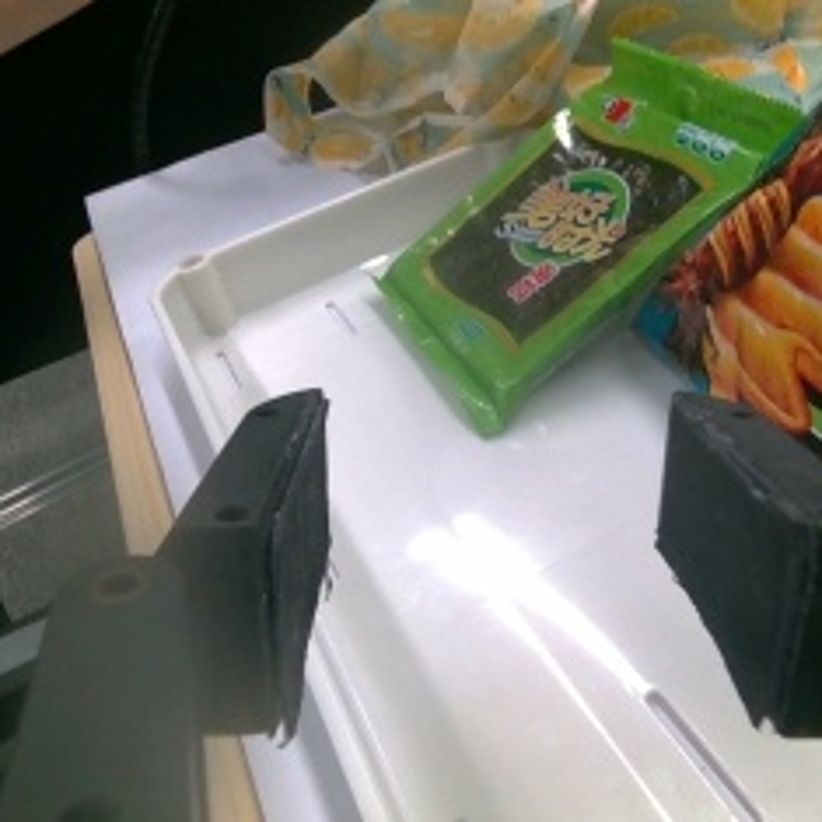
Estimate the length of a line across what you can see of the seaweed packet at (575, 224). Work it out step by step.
Real size ≈ 14.9 cm
Edges: (433, 362), (725, 80)
Size in pixels = sqrt((725 - 433)^2 + (362 - 80)^2) = 406 px
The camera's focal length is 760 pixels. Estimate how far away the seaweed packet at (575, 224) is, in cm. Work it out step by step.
Distance = focal length * real size / size in pixels = 760 * 14.9 / 406 = 27.9 cm
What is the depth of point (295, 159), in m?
0.501
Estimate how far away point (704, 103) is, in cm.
28.3
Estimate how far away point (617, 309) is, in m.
0.266
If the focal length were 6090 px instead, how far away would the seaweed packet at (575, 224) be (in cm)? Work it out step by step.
Distance = focal length * real size / size in pixels = 6090 * 14.9 / 406 = 223.5 cm
